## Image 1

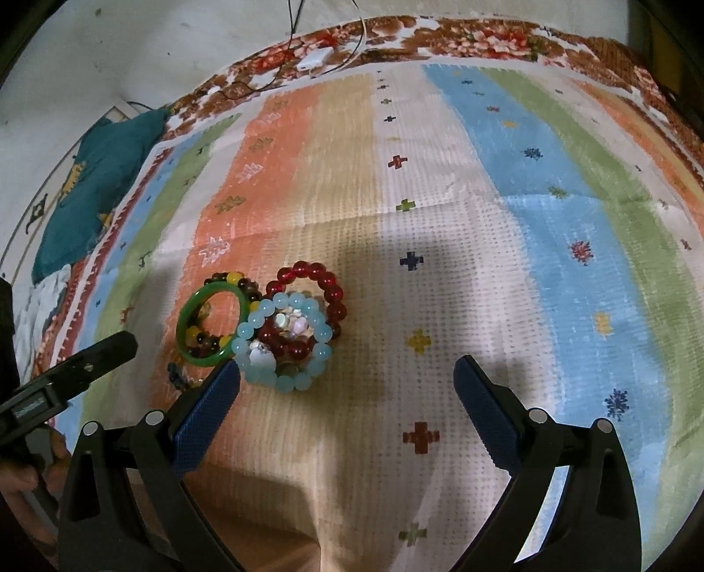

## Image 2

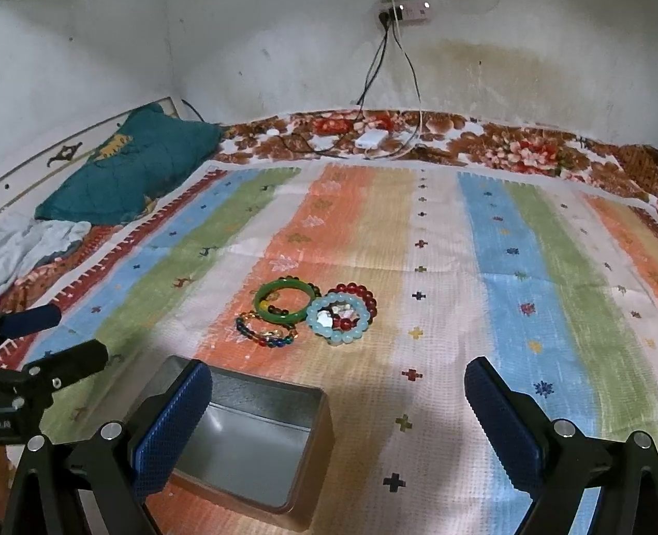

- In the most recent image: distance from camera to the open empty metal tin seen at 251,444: 234mm
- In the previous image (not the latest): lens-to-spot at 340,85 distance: 397mm
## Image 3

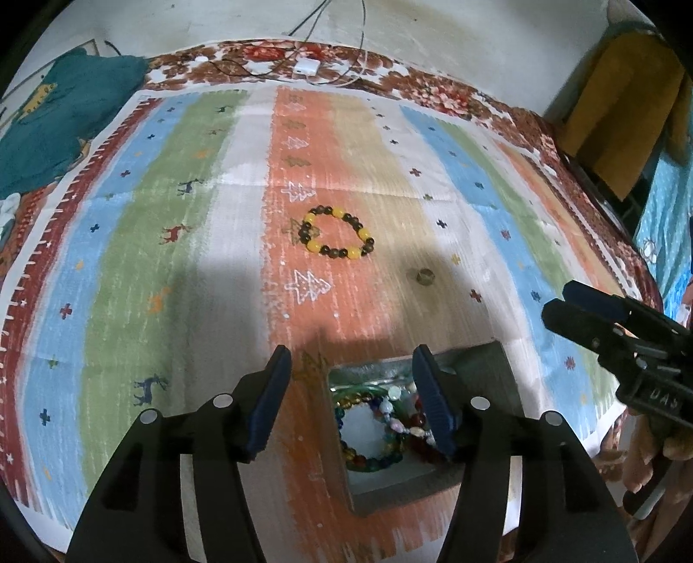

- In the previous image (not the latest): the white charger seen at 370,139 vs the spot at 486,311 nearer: the spot at 486,311
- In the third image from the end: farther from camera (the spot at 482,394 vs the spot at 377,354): the spot at 377,354
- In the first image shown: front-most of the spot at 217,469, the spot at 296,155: the spot at 217,469
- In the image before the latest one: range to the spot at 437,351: 305mm
